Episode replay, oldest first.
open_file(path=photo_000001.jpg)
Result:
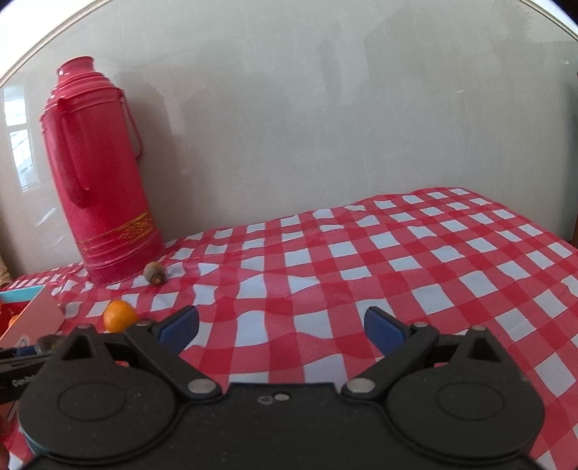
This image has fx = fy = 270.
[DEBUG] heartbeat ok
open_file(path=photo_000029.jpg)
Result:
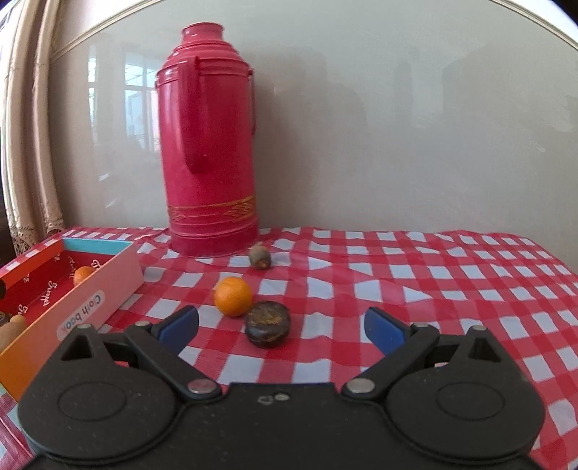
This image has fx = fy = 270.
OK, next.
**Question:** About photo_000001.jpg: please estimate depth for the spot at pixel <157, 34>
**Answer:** 0.333 metres

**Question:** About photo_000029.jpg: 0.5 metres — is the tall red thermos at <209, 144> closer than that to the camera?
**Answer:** Yes

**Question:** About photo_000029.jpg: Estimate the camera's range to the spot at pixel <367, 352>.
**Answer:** 0.206 metres

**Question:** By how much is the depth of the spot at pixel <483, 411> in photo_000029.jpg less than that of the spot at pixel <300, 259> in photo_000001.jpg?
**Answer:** 0.281 metres

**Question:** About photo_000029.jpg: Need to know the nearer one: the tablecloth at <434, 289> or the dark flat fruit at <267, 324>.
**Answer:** The dark flat fruit

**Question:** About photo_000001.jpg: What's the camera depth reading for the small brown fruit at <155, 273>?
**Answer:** 0.316 metres

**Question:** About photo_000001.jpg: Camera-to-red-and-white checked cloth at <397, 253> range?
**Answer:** 0.289 metres

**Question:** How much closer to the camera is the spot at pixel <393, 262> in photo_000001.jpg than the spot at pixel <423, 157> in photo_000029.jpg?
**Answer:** 0.147 metres

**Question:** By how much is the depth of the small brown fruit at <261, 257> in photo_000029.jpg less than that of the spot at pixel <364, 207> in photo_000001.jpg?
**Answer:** 0.088 metres

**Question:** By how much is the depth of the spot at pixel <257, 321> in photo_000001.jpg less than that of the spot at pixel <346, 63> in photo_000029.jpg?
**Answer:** 0.154 metres

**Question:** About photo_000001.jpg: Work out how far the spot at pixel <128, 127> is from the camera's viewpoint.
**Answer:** 0.385 metres

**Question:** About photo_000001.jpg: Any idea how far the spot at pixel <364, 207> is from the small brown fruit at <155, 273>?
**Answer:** 0.333 metres

